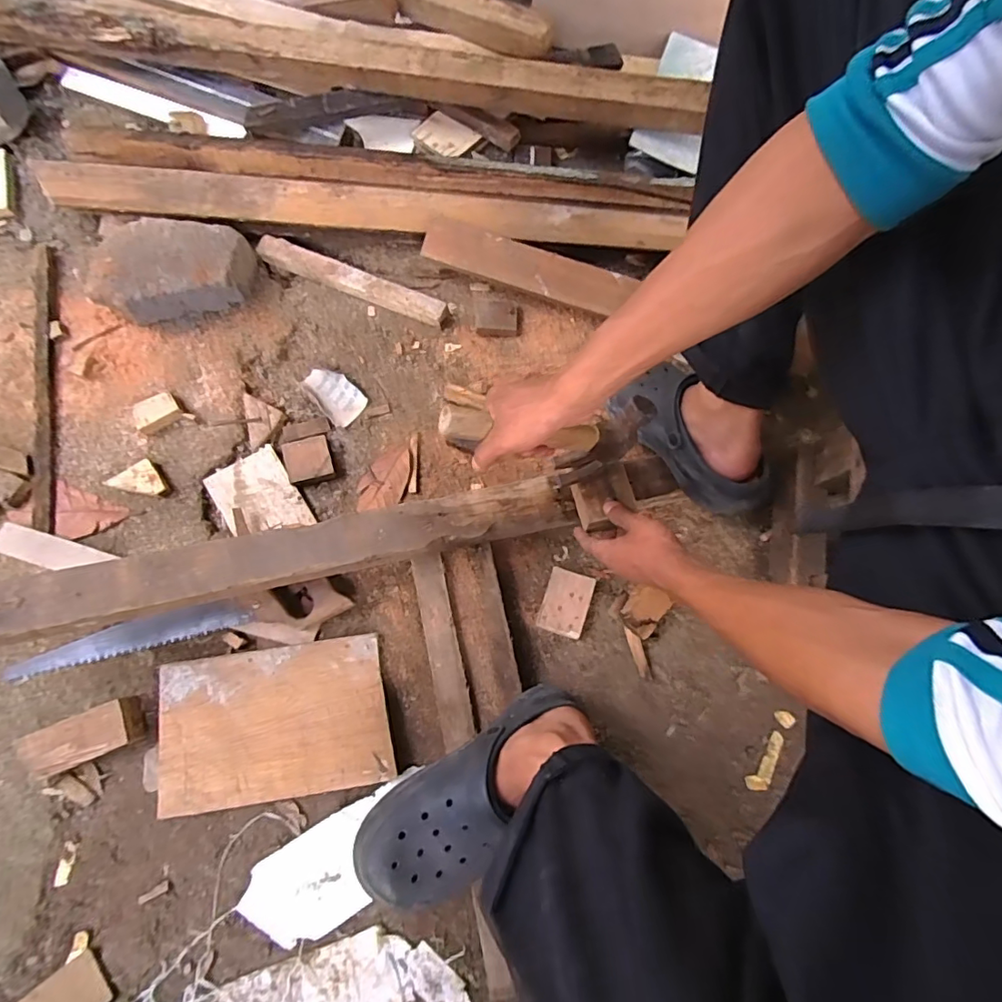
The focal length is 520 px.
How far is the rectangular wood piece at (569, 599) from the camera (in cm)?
67.1
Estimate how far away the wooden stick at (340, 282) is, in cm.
78.1
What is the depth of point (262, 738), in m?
0.628
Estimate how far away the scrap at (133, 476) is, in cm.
70.5
